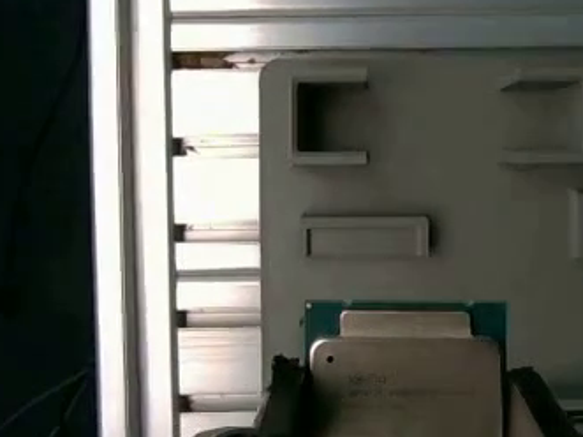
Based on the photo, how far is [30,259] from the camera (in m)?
1.177

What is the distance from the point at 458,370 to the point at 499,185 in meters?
0.174

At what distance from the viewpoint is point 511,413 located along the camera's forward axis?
14.7 cm

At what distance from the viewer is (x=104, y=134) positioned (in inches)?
12.72

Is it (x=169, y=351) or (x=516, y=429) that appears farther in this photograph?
(x=169, y=351)

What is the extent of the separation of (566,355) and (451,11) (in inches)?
6.53

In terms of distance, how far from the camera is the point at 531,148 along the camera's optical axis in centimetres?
30.3

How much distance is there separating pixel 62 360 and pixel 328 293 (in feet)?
3.204

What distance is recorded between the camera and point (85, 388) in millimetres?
1196

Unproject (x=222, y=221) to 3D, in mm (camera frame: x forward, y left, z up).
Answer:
(326, 31, -1)

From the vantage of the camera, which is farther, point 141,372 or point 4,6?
point 4,6

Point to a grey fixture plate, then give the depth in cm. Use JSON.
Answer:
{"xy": [476, 196], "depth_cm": 30.7}

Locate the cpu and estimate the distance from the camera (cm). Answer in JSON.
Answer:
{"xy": [405, 427], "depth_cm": 15.1}

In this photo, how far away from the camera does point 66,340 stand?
3.900 feet

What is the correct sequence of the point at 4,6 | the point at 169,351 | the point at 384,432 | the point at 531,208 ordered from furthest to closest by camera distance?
the point at 4,6, the point at 169,351, the point at 531,208, the point at 384,432

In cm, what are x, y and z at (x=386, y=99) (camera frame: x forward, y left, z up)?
(30.7, -4.3, 5.3)

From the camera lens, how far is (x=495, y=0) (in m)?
0.305

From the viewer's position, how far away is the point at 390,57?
1.007ft

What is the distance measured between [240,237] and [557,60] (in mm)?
166
